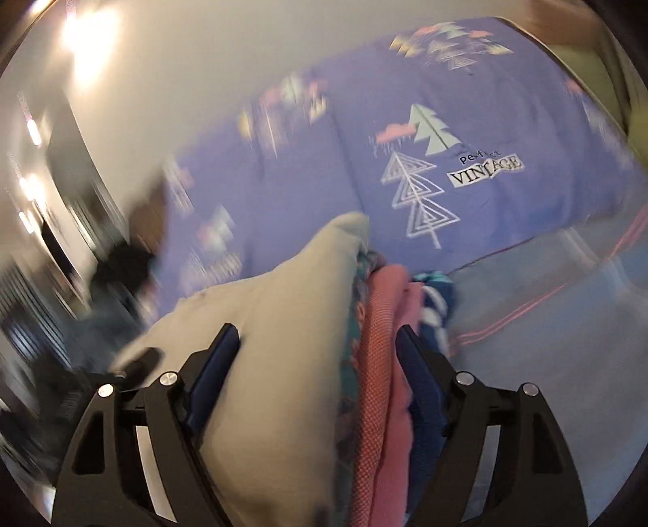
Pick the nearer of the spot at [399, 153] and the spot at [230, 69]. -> Looks like the spot at [399, 153].
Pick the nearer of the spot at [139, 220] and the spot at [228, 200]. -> Looks like the spot at [228, 200].
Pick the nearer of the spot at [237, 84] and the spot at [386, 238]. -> Looks like the spot at [386, 238].
